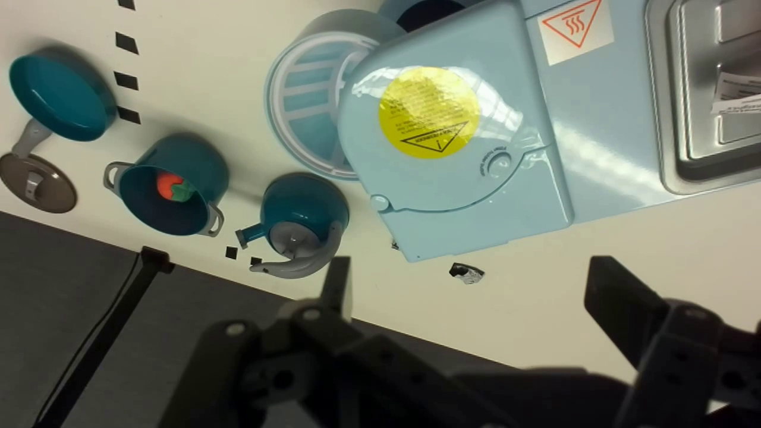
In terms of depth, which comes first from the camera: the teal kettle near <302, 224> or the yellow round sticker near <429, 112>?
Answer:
yellow round sticker
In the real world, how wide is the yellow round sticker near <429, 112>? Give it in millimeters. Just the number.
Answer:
65
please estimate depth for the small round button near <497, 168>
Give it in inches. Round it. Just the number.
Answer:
12
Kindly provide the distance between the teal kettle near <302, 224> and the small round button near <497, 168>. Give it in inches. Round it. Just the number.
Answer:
13
